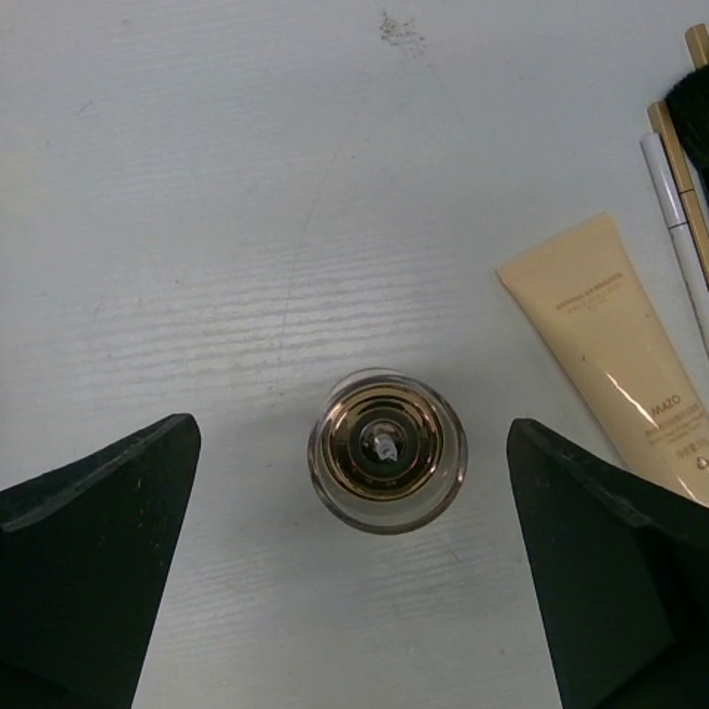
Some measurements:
Would the vial at pixel <387, 449> need a longer hook than the beige tube at pixel <578, 288> to pull it in to the camera?
no
If you slide a card upward over the picture from the bottom, which of the beige tube at pixel <578, 288> or the vial at pixel <387, 449> disappears sooner?
the vial
If a cursor moved straight across the picture from left to right, would it pass the beige tube at pixel <578, 288> before the vial at pixel <387, 449>?
no
For a person standing opposite the camera and facing it, which side of the vial at pixel <387, 449> is the beige tube at pixel <578, 288> on from their point of view, left or right?
left
Switching sharp focus from the beige tube at pixel <578, 288> to the vial at pixel <387, 449>, should the focus distance move farther or nearer?
nearer
